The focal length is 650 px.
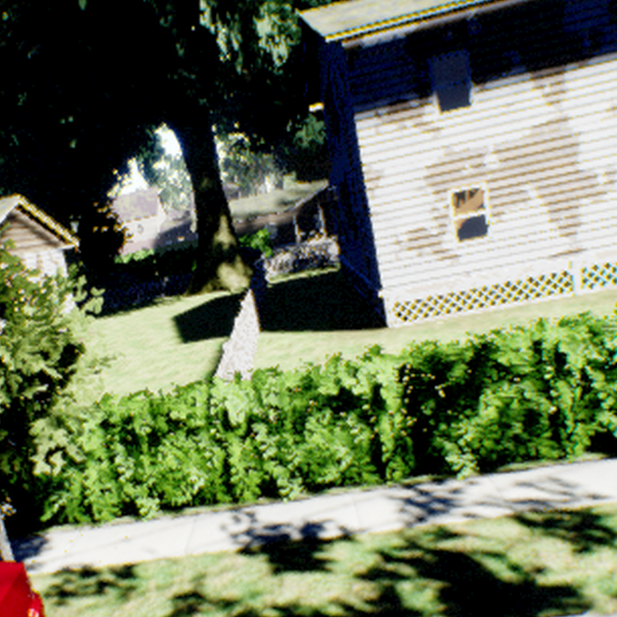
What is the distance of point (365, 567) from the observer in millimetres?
7276

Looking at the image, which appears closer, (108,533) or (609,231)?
(108,533)

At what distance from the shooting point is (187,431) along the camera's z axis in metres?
9.09

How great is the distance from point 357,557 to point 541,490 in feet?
8.45

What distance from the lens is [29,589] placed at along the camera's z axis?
613 centimetres

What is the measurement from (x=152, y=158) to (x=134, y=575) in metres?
68.8

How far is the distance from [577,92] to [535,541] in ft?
48.1

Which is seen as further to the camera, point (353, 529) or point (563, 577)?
point (353, 529)

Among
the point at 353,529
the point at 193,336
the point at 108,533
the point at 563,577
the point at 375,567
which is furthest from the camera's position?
the point at 193,336

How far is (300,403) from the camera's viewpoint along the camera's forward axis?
914 centimetres

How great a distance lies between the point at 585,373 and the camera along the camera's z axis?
9243 mm

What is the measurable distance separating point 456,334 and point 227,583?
11.7 meters

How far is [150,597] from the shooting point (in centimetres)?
711

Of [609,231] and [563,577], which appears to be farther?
[609,231]

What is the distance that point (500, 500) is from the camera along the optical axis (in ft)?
27.7

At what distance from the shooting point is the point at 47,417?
6703 mm

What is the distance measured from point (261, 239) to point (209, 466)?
48668 millimetres

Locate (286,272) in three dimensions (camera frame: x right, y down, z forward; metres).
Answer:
(-1.69, -2.17, 41.14)

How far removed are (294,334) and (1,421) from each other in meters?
15.2

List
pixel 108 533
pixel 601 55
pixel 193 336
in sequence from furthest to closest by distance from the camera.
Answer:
pixel 193 336, pixel 601 55, pixel 108 533

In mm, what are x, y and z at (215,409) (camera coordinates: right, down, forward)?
(-1343, 1434, 8918)

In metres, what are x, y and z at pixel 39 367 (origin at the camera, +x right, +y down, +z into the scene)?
(-2.78, 0.61, 6.25)

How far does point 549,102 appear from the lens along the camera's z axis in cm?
1888
